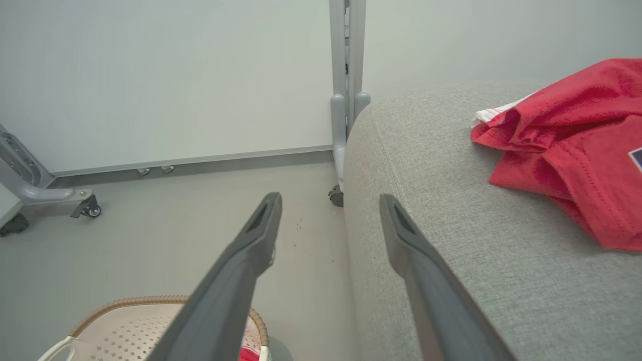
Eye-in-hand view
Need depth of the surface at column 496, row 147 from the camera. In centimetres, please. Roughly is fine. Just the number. 21
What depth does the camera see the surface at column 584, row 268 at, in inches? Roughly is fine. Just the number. 6
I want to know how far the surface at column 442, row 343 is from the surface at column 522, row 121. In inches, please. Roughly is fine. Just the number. 7
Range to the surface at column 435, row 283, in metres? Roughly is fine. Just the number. 0.07
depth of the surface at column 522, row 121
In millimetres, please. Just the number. 164
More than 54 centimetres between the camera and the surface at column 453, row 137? Nope
